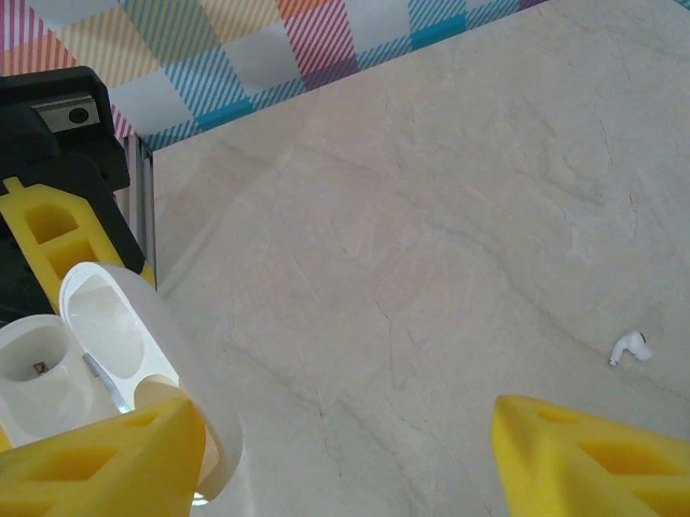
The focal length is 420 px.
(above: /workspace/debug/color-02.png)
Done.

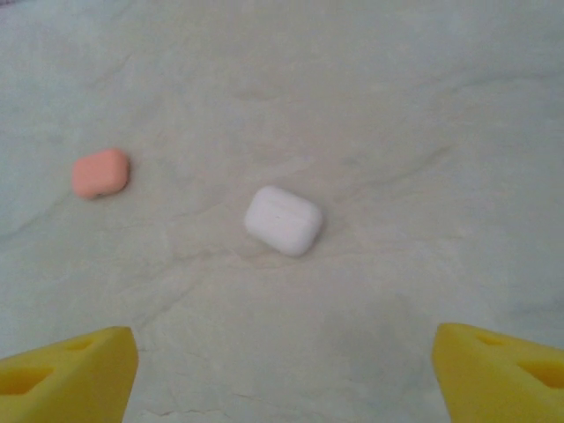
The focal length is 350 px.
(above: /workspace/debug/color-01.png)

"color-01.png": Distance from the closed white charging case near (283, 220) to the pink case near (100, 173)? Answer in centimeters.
19.3 centimeters
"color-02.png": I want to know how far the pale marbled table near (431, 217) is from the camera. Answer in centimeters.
44.3 centimeters
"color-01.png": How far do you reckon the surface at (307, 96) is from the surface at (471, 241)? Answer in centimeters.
17.9 centimeters
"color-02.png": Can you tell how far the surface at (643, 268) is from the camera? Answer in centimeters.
36.7 centimeters
